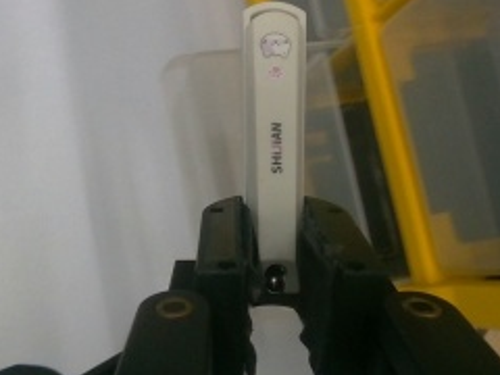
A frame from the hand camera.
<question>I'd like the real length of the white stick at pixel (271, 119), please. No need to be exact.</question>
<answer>5 cm</answer>
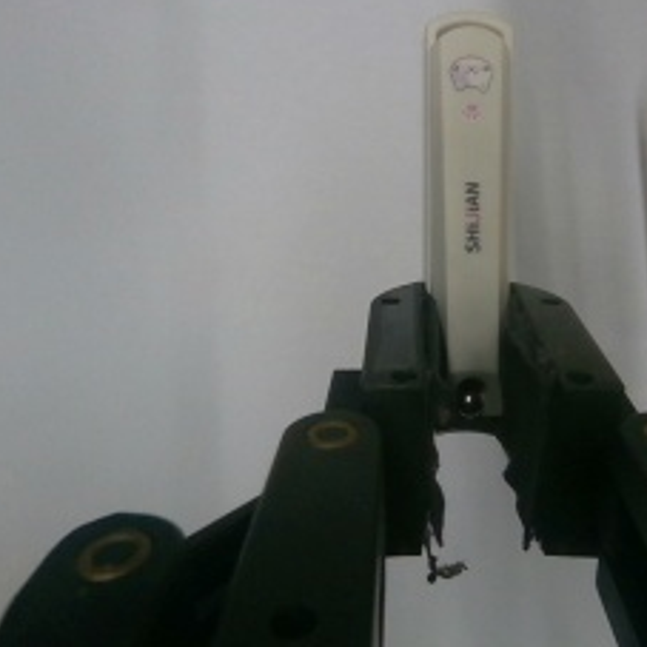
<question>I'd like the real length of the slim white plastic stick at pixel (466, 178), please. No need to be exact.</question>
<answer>5 cm</answer>
